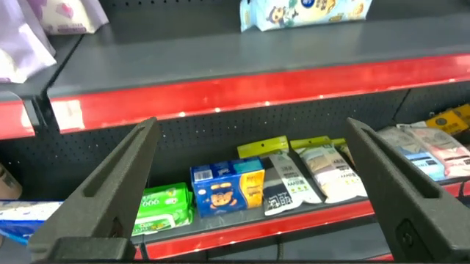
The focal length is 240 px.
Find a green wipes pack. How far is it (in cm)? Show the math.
Pixel: (165, 213)
Edges: (157, 187), (164, 228)
Size in pixels = √((164 - 157)² + (228 - 187)²) = 42 px
Real size ≈ 9.6 cm
Depth = focal length · real size / size in pixels = 240 · 9.6 / 42 = 54.9 cm
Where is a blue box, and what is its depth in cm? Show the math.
Pixel: (228, 182)
Edges: (194, 192), (263, 181)
Size in pixels = √((263 - 194)² + (192 - 181)²) = 70 px
Real size ≈ 15.7 cm
Depth = focal length · real size / size in pixels = 240 · 15.7 / 70 = 53.8 cm
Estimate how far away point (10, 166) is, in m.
0.647
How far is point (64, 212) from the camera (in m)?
0.072
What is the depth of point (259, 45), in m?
0.357
